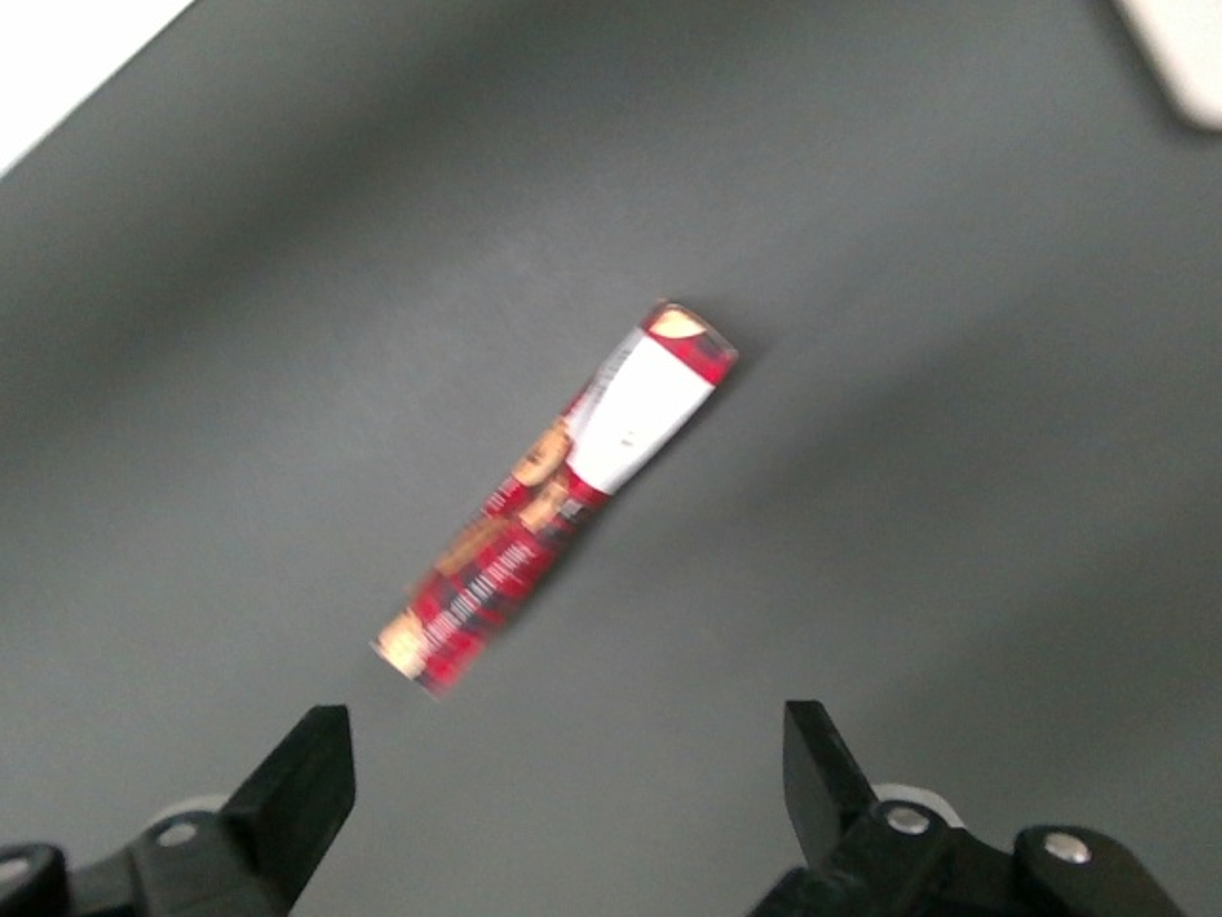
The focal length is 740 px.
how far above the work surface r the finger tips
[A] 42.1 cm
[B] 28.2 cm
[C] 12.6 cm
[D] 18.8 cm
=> [B] 28.2 cm
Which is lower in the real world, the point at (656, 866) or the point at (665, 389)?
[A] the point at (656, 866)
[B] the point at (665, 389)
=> [A] the point at (656, 866)
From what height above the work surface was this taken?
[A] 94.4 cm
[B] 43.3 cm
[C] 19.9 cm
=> [B] 43.3 cm
